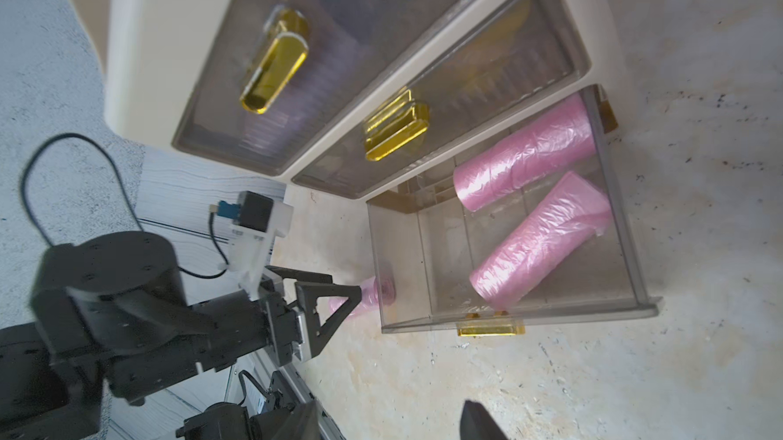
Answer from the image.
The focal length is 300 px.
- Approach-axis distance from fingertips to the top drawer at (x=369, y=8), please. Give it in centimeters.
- about 7.0 centimeters
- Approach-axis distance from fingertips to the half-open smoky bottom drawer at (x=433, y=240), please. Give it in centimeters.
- about 21.8 centimeters
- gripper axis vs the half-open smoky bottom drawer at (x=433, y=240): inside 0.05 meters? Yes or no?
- no
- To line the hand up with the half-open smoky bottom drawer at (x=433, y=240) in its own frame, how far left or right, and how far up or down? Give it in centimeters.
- 4.2 centimeters to the right, 5.2 centimeters down
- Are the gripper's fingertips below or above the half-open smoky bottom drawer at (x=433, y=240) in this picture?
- below
